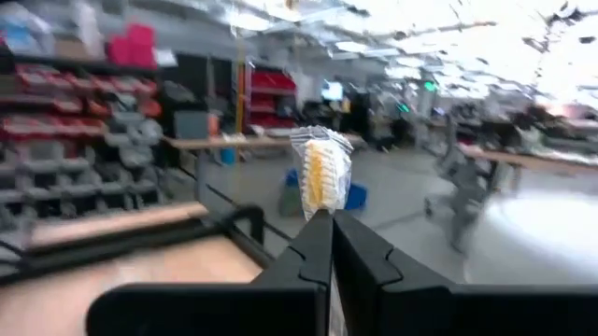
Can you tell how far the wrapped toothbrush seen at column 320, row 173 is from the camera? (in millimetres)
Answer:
118
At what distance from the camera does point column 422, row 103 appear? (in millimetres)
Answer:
5124
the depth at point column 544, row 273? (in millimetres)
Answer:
99
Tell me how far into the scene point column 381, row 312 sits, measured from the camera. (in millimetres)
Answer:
57
